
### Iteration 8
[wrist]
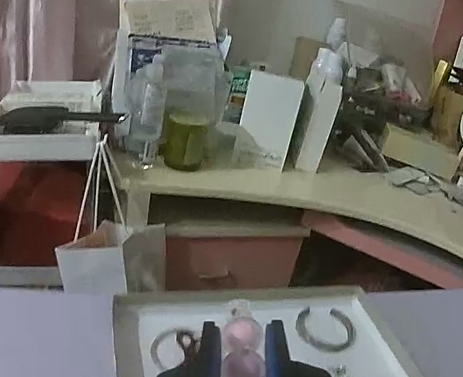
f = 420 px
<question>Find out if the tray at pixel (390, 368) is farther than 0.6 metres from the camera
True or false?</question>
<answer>false</answer>

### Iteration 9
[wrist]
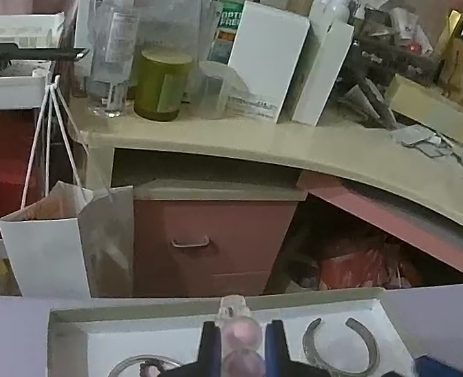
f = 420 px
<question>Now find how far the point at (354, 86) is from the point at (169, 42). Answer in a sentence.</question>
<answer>Measured in 3D, the distance from the point at (169, 42) to the point at (354, 86) is 0.457 metres.</answer>
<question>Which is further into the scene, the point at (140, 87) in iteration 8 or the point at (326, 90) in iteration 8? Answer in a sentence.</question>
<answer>Comparing the point at (326, 90) in iteration 8 and the point at (140, 87) in iteration 8, the more distant object is the point at (326, 90) in iteration 8.</answer>

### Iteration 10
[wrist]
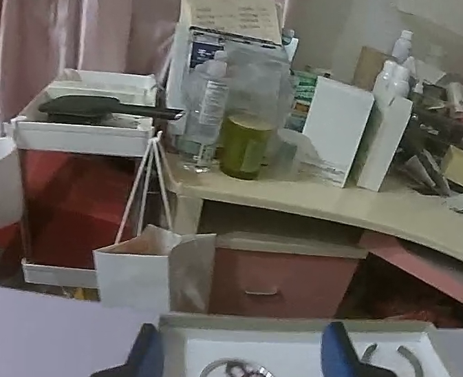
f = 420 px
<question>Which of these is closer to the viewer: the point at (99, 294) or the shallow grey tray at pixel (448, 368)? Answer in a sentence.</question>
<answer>Of the point at (99, 294) and the shallow grey tray at pixel (448, 368), the lower depth value goes to the shallow grey tray at pixel (448, 368).</answer>
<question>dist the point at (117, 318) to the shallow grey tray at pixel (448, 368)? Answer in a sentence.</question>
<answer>The point at (117, 318) and the shallow grey tray at pixel (448, 368) sit about 0.343 metres from each other.</answer>
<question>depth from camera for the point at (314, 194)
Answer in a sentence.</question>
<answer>Looking through the camera, the point at (314, 194) is about 0.749 metres away.</answer>
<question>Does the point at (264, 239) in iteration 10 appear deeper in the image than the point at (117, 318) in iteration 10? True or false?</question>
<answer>true</answer>
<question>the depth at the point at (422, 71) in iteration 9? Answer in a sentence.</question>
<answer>Relative to the camera, the point at (422, 71) in iteration 9 sits at a depth of 0.980 metres.</answer>

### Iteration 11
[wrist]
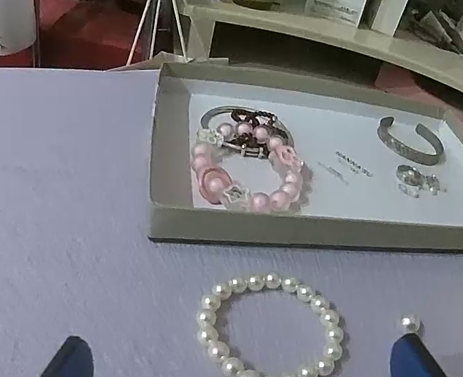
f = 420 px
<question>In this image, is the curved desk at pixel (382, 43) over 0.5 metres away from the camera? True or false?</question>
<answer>true</answer>

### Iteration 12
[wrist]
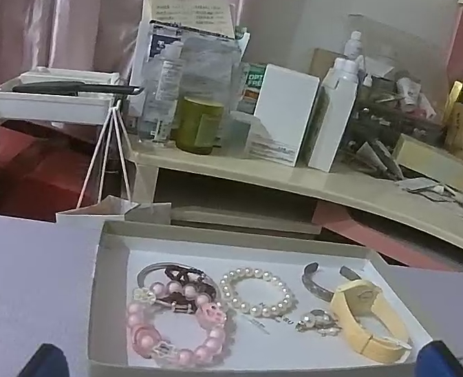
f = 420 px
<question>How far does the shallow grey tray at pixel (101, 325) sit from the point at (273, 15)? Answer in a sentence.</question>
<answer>The point at (273, 15) and the shallow grey tray at pixel (101, 325) are 0.975 metres apart.</answer>
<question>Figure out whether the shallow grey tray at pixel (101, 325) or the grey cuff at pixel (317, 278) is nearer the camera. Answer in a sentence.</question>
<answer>The nearer to the camera, of the grey cuff at pixel (317, 278) and the shallow grey tray at pixel (101, 325), is the shallow grey tray.</answer>
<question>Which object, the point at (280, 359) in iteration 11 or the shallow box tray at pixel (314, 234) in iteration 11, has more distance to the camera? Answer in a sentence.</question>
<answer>Between the point at (280, 359) in iteration 11 and the shallow box tray at pixel (314, 234) in iteration 11, the object deeper in the scene is the shallow box tray at pixel (314, 234) in iteration 11.</answer>
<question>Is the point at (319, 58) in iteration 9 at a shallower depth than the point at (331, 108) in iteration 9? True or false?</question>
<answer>true</answer>
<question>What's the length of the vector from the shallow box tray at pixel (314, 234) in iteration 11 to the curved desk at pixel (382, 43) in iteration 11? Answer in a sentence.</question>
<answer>The straight-line distance between the shallow box tray at pixel (314, 234) in iteration 11 and the curved desk at pixel (382, 43) in iteration 11 is 0.612 metres.</answer>
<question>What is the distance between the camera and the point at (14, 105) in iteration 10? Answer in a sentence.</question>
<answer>The camera sees the point at (14, 105) in iteration 10 at a depth of 0.875 metres.</answer>
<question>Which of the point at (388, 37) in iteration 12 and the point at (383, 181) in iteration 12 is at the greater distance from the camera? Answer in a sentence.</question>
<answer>From the camera's viewpoint, the farther of the point at (388, 37) in iteration 12 and the point at (383, 181) in iteration 12 is the point at (388, 37) in iteration 12.</answer>
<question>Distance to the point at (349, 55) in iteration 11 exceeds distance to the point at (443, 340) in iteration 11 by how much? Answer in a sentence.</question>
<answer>Subtracting the depth of the point at (443, 340) in iteration 11 from that of the point at (349, 55) in iteration 11 gives 0.614 metres.</answer>
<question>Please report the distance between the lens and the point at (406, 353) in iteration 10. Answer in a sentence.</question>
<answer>The point at (406, 353) in iteration 10 sits 0.394 metres from the camera.</answer>
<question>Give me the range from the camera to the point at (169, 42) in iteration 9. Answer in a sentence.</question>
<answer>By my estimate, the point at (169, 42) in iteration 9 is 0.611 metres from the camera.</answer>
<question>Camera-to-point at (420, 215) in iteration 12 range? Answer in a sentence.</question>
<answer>From the lens, the point at (420, 215) in iteration 12 is about 0.778 metres away.</answer>
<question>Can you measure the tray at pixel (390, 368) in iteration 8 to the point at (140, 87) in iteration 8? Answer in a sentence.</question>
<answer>The distance separating the tray at pixel (390, 368) in iteration 8 and the point at (140, 87) in iteration 8 is roughly 0.582 metres.</answer>
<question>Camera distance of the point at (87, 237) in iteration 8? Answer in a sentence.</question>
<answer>In camera coordinates, the point at (87, 237) in iteration 8 has a depth of 0.685 metres.</answer>
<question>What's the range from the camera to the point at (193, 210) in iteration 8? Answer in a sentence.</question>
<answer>The point at (193, 210) in iteration 8 is at a depth of 0.832 metres.</answer>
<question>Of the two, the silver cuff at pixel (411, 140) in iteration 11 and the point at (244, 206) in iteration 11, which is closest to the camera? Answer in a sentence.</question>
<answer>Of the silver cuff at pixel (411, 140) in iteration 11 and the point at (244, 206) in iteration 11, the camera is closer to the point at (244, 206) in iteration 11.</answer>
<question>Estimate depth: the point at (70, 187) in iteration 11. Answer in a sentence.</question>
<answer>Relative to the camera, the point at (70, 187) in iteration 11 sits at a depth of 0.251 metres.</answer>
